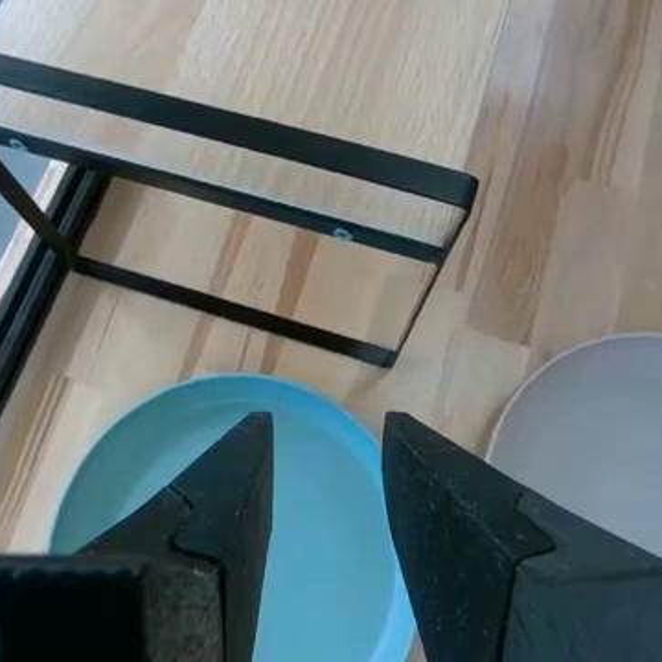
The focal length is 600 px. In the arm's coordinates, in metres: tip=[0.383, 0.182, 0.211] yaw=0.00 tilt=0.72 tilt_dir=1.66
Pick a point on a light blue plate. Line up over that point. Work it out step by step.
Light blue plate: pixel (337, 616)
Spot straight below the gripper: (334, 520)
Offset right in the image ~ 0.000 m
Offset up in the image ~ -0.047 m
Image right, in the arm's axes = (cos(yaw), sin(yaw)) = (cos(0.00), sin(0.00)) = (1.000, 0.000)
Image up, in the arm's axes = (-sin(yaw), cos(yaw)) = (0.000, 1.000)
Move = offset right * image right + offset up * image up = 0.000 * (1.000, 0.000) + (-0.047) * (0.000, 1.000) = (0.000, -0.047) m
New position = tip + move = (0.383, 0.182) + (0.000, -0.047) = (0.383, 0.135) m
Length of the move = sqrt(0.000**2 + (-0.047)**2) = 0.047 m
Lined up already (within 0.02 m)? 0.047 >= 0.02, so no
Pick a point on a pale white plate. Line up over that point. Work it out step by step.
Pale white plate: pixel (655, 433)
Spot straight below the gripper: (334, 520)
Offset right in the image ~ 0.176 m
Offset up in the image ~ 0.045 m
Image right, in the arm's axes = (cos(yaw), sin(yaw)) = (cos(0.00), sin(0.00)) = (1.000, 0.000)
Image up, in the arm's axes = (-sin(yaw), cos(yaw)) = (0.000, 1.000)
Move = offset right * image right + offset up * image up = 0.176 * (1.000, 0.000) + 0.045 * (0.000, 1.000) = (0.176, 0.045) m
New position = tip + move = (0.383, 0.182) + (0.176, 0.045) = (0.559, 0.227) m
Length of the move = sqrt(0.176**2 + 0.045**2) = 0.182 m
Lined up already (within 0.02 m)? 0.182 >= 0.02, so no
